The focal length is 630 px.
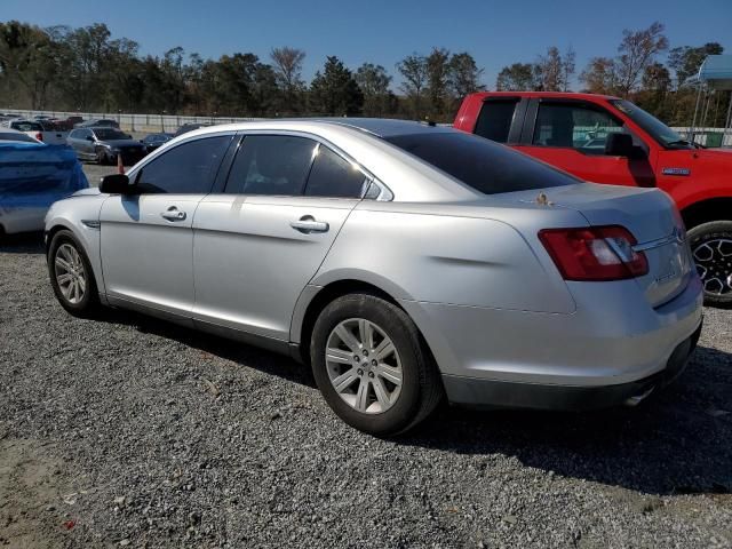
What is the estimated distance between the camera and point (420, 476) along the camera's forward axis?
9.19 feet

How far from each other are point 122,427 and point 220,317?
83 centimetres

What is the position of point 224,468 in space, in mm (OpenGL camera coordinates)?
(-644, -883, -2867)

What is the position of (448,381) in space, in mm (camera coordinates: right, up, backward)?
(372, -479, -2820)

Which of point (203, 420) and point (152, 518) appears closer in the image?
point (152, 518)

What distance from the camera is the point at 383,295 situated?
2.99 metres

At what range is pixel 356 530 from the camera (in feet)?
7.99

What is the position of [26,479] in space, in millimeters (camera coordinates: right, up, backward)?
(-1501, -909, -2785)

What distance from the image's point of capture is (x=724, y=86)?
12906 mm

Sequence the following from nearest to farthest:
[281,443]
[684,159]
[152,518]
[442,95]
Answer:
[152,518] < [281,443] < [684,159] < [442,95]

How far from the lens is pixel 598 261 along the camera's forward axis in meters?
2.54

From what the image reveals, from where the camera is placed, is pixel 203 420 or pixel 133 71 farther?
pixel 133 71

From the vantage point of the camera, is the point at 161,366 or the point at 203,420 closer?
the point at 203,420

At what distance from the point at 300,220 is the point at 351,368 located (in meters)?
0.81

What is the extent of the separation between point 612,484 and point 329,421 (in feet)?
4.60

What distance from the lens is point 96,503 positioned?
2596 millimetres

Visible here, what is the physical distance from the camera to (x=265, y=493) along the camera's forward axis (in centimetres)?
267

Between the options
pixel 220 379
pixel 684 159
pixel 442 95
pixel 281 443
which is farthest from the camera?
pixel 442 95

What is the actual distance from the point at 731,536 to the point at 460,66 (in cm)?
5671

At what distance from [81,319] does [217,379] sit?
71.6 inches

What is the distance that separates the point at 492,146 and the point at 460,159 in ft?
1.78

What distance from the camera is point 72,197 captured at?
5016mm

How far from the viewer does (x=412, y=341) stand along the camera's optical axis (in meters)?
2.86
